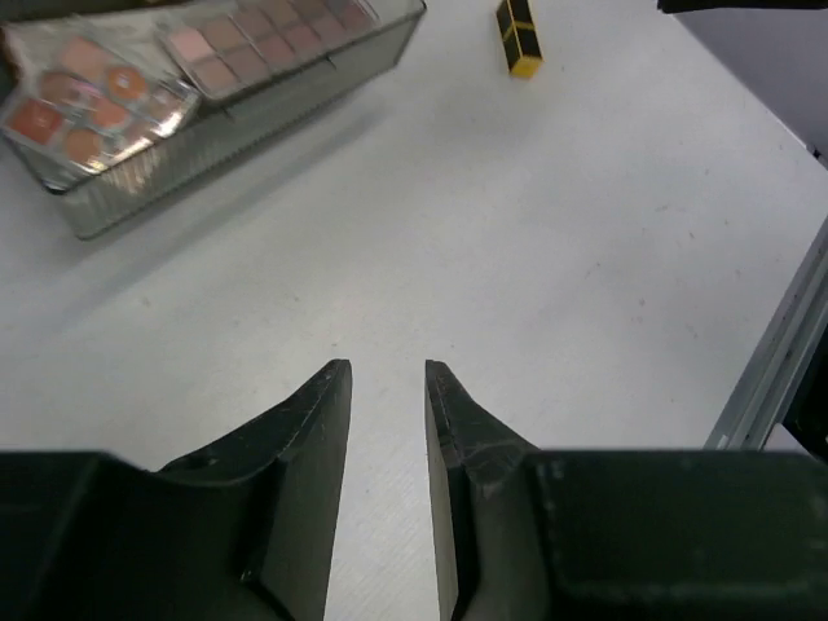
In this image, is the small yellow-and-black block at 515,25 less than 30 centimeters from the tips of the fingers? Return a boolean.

False

